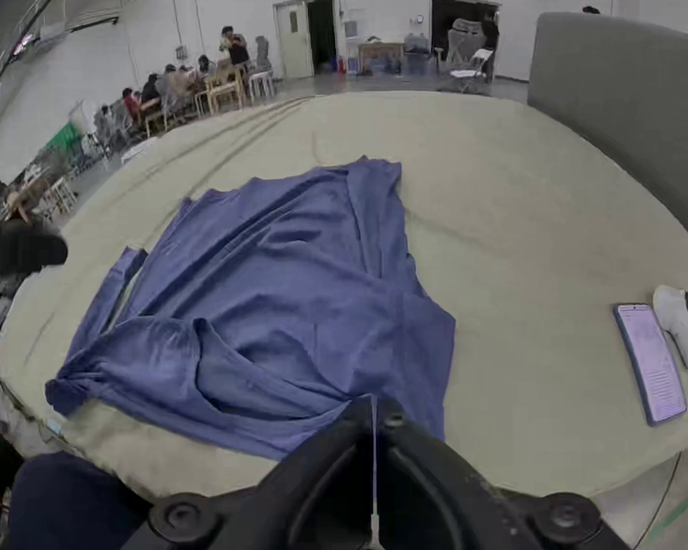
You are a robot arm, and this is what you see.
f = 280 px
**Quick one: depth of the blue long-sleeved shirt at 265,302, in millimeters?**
313 mm

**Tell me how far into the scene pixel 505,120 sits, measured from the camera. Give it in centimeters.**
73.7 cm

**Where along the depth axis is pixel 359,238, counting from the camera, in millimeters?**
359 mm

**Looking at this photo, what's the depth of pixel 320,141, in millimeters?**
661 mm

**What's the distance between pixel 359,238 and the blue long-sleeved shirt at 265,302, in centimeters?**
14.5 cm

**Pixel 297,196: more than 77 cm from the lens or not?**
No

